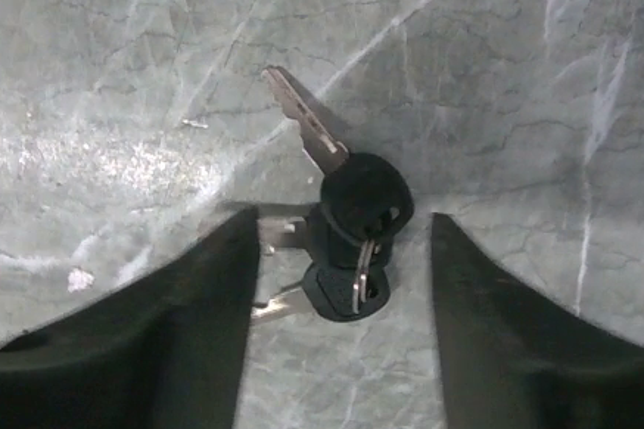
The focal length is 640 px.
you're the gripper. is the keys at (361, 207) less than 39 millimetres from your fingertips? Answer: Yes
